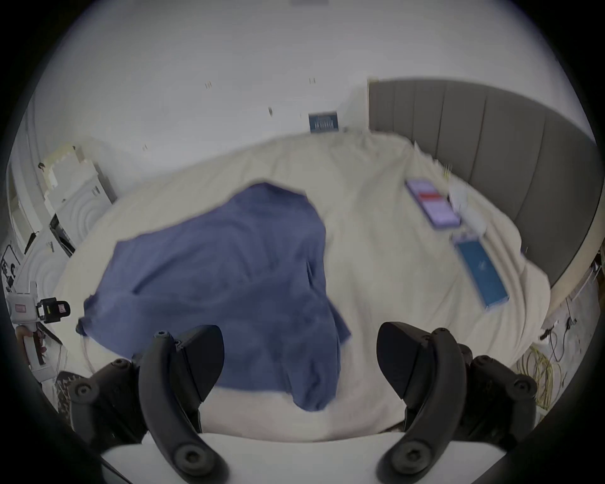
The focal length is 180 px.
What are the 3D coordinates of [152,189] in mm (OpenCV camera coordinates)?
(-868, -307, 763)

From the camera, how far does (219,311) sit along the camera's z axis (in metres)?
0.23

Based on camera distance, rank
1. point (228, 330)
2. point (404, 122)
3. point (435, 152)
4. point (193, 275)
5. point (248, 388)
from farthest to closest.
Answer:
point (404, 122)
point (435, 152)
point (193, 275)
point (228, 330)
point (248, 388)

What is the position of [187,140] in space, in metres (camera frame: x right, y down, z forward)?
(-0.769, -0.685, 0.909)

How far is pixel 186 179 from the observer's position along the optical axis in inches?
27.29

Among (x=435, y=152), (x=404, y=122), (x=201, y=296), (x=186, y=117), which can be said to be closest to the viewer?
(x=201, y=296)

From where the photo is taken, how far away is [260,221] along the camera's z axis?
0.33m

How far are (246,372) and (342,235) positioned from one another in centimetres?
25.0

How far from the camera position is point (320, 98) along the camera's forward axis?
0.84 meters

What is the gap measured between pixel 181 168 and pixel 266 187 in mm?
1102

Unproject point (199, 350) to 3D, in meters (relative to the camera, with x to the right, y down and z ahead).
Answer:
(-0.048, 0.051, 0.065)

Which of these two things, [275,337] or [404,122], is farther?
[404,122]

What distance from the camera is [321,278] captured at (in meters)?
0.25

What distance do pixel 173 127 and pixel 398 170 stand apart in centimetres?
132.9

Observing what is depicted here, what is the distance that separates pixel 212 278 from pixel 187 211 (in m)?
0.30

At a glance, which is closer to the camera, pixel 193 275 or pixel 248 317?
pixel 248 317

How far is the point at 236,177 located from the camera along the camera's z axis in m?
0.55

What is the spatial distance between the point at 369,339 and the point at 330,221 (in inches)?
8.28

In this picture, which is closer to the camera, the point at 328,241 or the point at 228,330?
the point at 228,330

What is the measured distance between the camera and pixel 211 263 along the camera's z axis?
292 millimetres

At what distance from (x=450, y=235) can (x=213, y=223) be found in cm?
48.8

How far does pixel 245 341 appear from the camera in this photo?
195 mm

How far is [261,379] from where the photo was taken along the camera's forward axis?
16.4 cm
